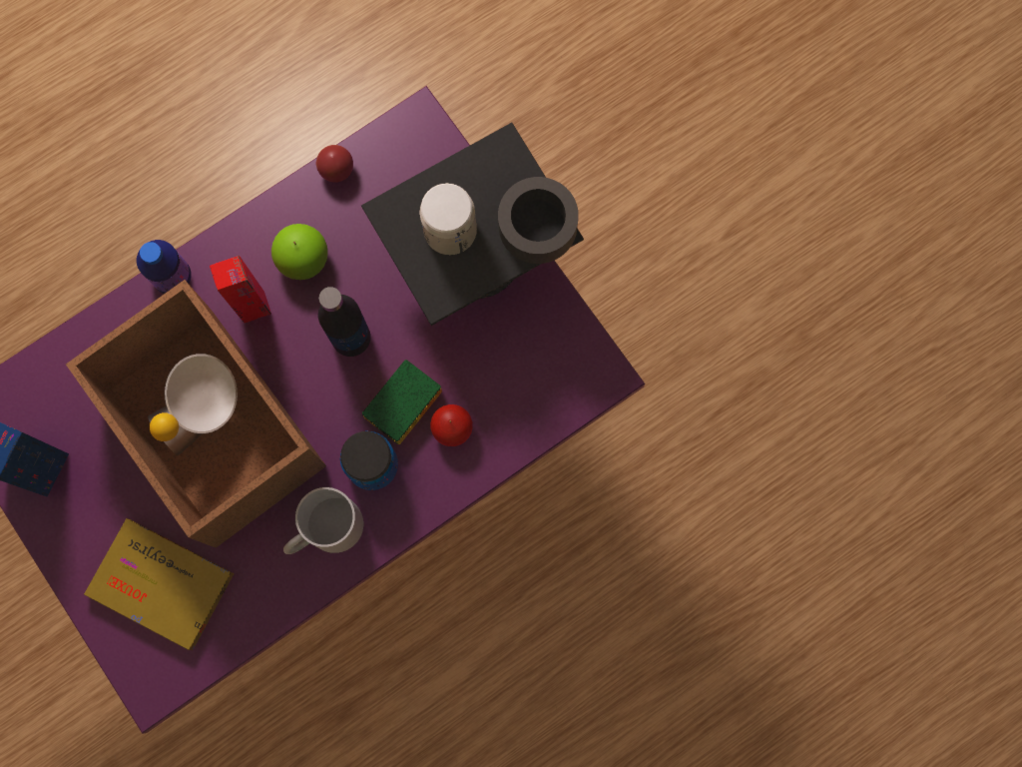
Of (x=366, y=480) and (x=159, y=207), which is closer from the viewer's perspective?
(x=366, y=480)

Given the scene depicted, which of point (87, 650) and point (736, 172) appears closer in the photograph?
point (87, 650)

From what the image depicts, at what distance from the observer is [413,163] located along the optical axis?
2.146 metres

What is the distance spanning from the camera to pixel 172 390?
1.962m

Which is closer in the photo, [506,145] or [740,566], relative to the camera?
[506,145]

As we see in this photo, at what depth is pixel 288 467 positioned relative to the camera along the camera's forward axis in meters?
1.904

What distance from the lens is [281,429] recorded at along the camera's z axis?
81.16 inches

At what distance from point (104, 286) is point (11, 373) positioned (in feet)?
2.618

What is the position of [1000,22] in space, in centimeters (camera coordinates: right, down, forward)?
(104.5, -77.0, 295.6)

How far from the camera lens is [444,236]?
1867 millimetres

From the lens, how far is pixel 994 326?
2.824 m

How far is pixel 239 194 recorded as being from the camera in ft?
9.494

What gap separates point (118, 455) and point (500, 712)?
3.255ft

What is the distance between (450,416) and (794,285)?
3.611ft

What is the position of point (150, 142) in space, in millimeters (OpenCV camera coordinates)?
(-760, -508, 2918)

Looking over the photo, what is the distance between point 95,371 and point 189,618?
0.379 metres

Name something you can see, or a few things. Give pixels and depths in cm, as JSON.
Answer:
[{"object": "sponge", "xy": [402, 401], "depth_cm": 203.5}, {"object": "ball", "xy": [164, 426], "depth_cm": 191.2}]

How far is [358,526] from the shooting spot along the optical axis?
198.3 centimetres
